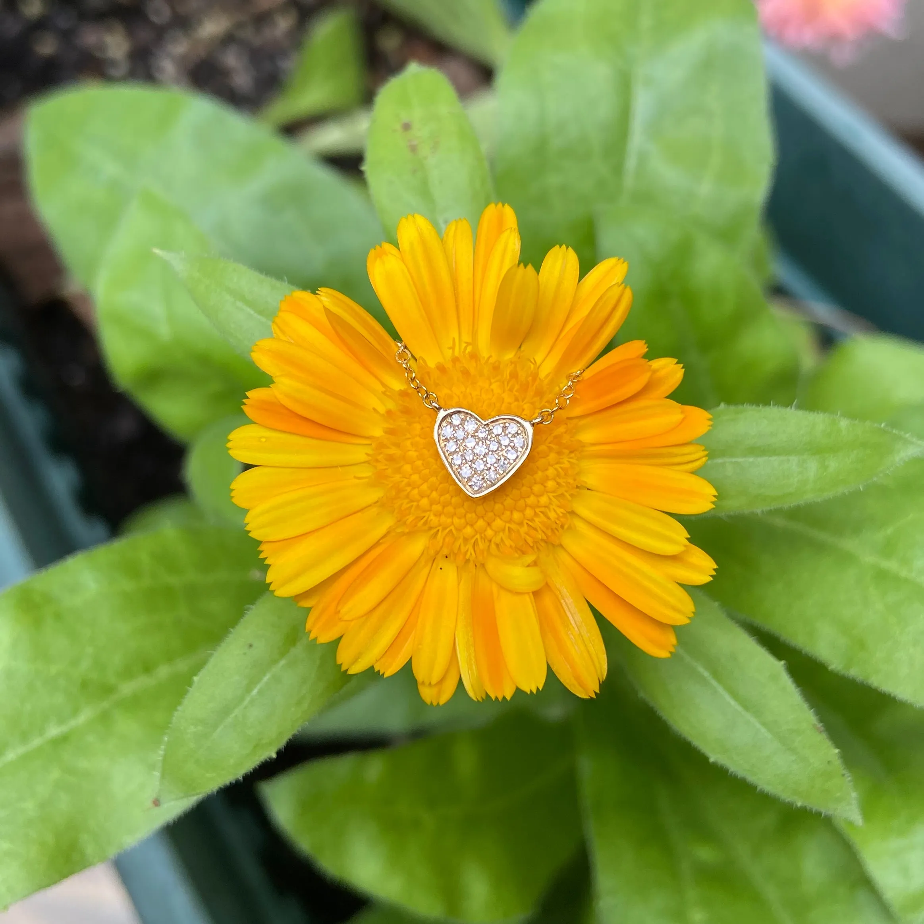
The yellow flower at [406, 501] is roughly 6.1 centimeters across.
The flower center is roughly 2.4 centimeters across.
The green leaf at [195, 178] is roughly 3.7 centimeters across.
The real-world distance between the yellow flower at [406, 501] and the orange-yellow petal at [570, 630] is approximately 2.8 centimeters.
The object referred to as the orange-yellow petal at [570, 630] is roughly 1.8 centimeters long.
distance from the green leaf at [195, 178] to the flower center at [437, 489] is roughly 8.3 centimeters
